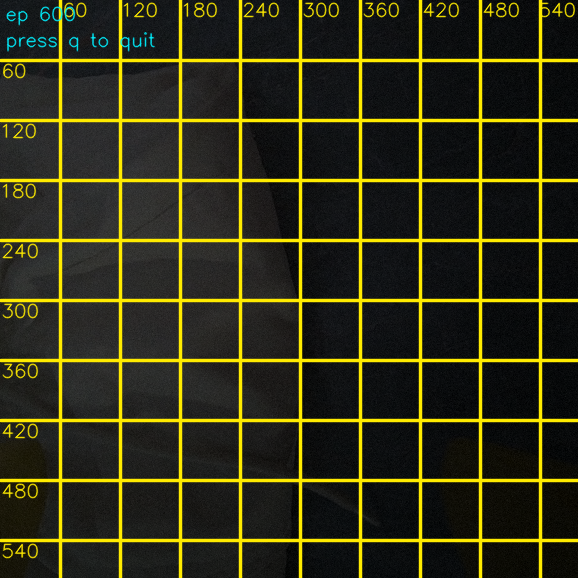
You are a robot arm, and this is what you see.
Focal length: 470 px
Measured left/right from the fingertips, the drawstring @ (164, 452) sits 0.031 m to the left.
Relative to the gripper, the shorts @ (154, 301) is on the left.
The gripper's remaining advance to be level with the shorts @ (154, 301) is 0.100 m.
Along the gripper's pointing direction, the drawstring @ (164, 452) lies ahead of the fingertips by 0.068 m.
